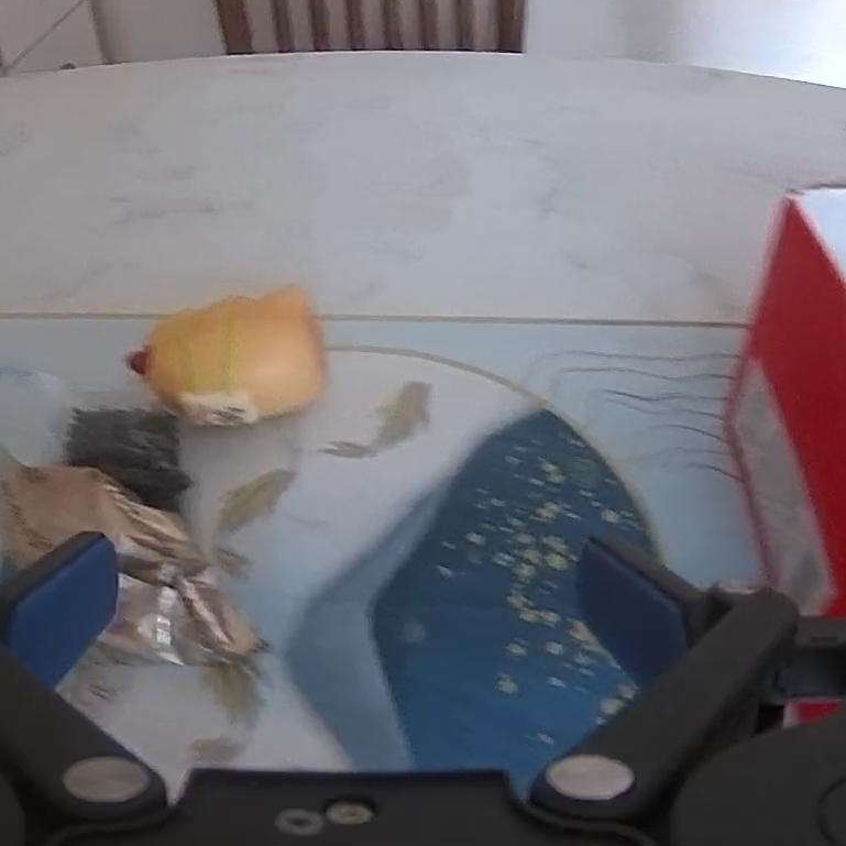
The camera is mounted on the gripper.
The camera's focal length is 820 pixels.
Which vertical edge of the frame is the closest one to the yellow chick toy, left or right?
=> Left
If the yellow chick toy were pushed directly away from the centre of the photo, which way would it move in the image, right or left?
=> Left
